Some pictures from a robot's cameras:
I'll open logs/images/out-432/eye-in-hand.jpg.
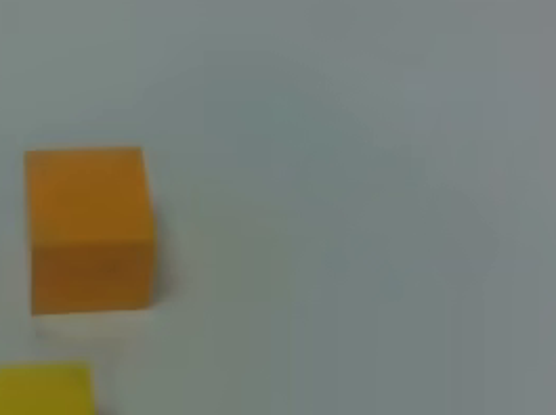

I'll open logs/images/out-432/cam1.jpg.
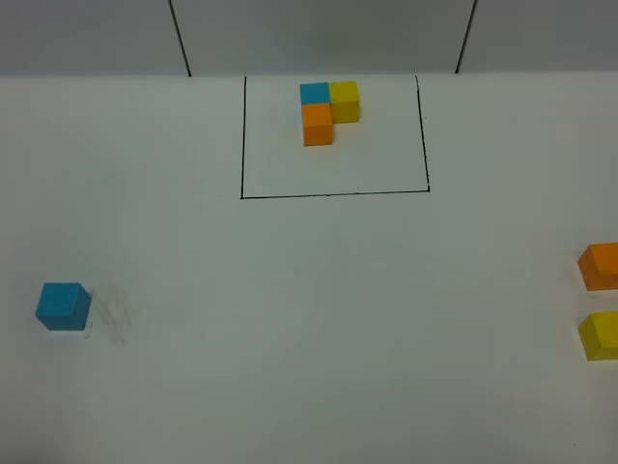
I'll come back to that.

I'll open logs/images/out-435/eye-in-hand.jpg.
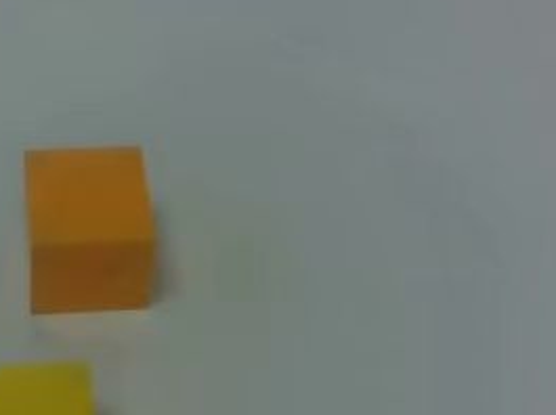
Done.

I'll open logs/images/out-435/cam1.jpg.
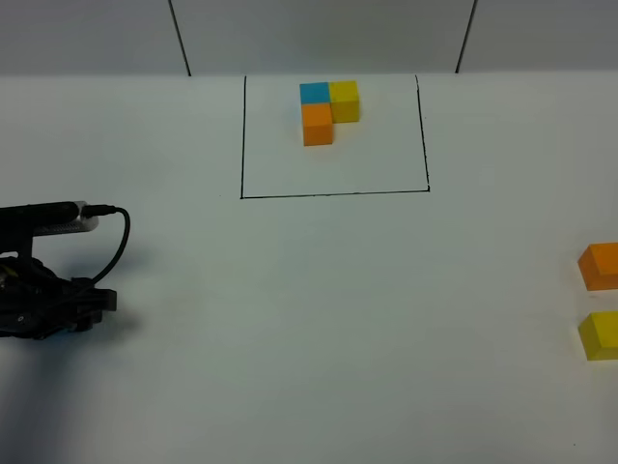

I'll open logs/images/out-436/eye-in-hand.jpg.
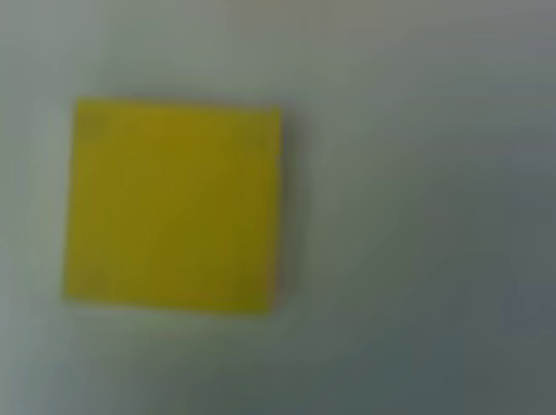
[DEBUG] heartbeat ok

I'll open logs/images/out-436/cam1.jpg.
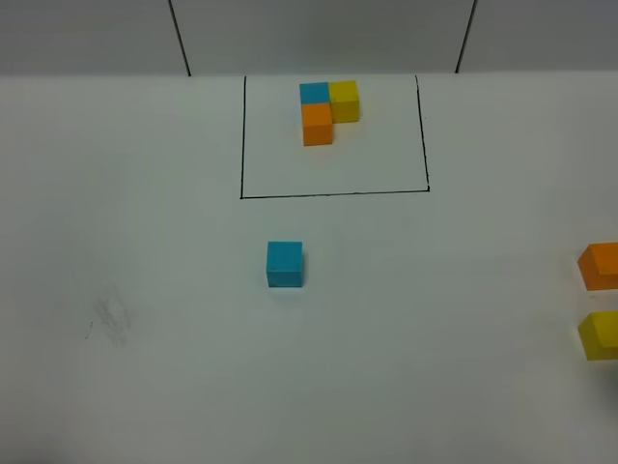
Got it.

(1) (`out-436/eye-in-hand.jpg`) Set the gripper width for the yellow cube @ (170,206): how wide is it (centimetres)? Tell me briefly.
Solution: roughly 4.1 centimeters
